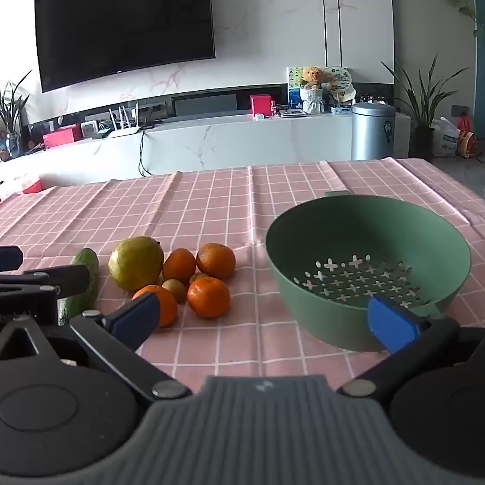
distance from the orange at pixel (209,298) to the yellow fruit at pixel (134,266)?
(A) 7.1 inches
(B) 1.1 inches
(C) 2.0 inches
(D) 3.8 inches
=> D
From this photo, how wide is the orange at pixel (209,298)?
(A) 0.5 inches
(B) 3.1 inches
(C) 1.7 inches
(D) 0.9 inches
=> C
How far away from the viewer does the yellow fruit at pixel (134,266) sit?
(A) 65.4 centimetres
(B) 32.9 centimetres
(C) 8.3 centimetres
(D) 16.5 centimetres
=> B
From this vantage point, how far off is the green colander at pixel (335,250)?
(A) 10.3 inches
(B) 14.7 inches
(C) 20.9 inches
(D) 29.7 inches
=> B
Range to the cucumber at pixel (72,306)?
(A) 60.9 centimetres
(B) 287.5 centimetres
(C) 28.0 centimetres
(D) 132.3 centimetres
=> C
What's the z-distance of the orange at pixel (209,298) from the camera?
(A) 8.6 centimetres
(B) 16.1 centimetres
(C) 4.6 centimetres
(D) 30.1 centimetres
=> D
